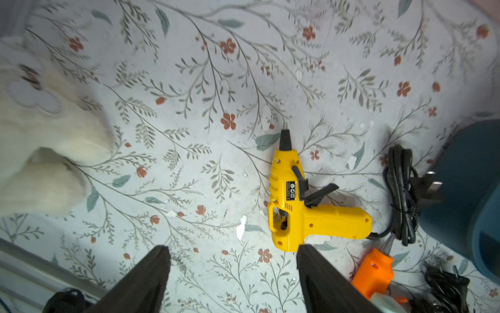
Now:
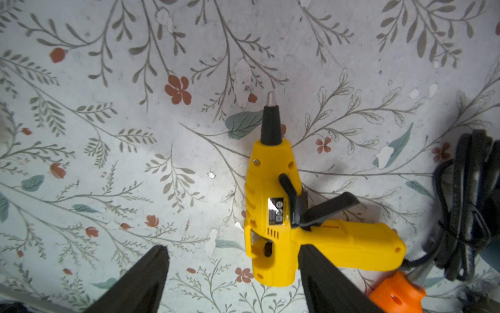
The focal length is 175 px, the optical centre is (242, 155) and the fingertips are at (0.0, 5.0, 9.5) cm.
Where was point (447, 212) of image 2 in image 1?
[393, 196]
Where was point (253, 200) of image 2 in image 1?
[276, 184]
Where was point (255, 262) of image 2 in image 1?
[275, 234]
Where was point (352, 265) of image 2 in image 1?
[339, 233]
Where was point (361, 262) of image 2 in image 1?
[345, 231]
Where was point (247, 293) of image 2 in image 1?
[267, 272]
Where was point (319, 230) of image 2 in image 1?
[316, 208]
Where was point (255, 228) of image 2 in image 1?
[277, 205]
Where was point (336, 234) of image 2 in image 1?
[327, 210]
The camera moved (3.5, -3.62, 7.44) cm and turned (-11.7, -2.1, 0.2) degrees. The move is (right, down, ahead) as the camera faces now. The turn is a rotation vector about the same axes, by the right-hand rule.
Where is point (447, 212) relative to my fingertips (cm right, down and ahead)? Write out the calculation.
Match in image 1: (393, 196)
Lens distortion: small
Without the rotation = (393, 196) rotated by (11.7, 2.1, -0.2) degrees = (400, 160)
Parallax in y = 160 - 212 = -52 px
Pixels from centre = 160 - 155 = 5 px
Depth = (focal length * move down - pixels from centre * move ahead) / parallax = (175 * (-3.62) - 5 * 7.44) / (-52) = (-633.5 - 37.2) / (-52) = -670.7 / (-52) = 12.9 cm
Right of the camera: about 15.1 cm
Down from the camera: about 4.0 cm
From the fingertips = (right, down, depth) - fingertips = (15.1, 4.0, 12.9) - (0.0, 5.0, 9.5) = (15.1, -1.0, 3.4) cm
Would the fingertips close on that exact spot? no
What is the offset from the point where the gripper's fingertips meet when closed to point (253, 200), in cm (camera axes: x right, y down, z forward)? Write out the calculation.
Match in image 1: (276, 184)
Lens distortion: small
Without the rotation = (276, 184) rotated by (11.7, 2.1, -0.2) degrees = (282, 148)
Parallax in y = 148 - 200 = -52 px
Pixels from centre = 148 - 155 = -7 px
Depth = (focal length * move down - pixels from centre * move ahead) / parallax = (175 * (-3.62) - (-7) * 7.44) / (-52) = (-633.5 - (-52.08)) / (-52) = -581.42 / (-52) = 11.2 cm
Right of the camera: about 0.7 cm
Down from the camera: about 2.7 cm
From the fingertips = (right, down, depth) - fingertips = (0.7, 2.7, 11.2) - (0.0, 5.0, 9.5) = (0.7, -2.3, 1.7) cm
Would the fingertips close on that exact spot? no
